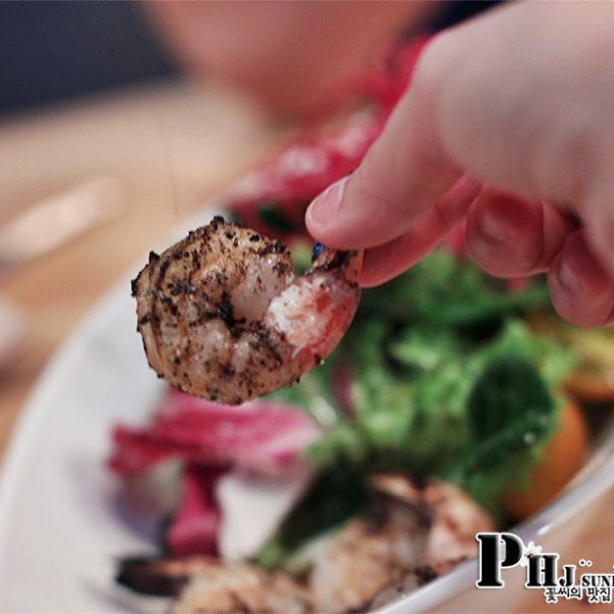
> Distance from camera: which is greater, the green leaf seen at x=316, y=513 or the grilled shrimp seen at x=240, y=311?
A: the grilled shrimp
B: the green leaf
B
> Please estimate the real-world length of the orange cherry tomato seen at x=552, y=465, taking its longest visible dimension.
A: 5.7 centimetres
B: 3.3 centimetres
B
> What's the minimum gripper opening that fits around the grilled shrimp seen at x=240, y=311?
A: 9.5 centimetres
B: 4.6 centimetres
B
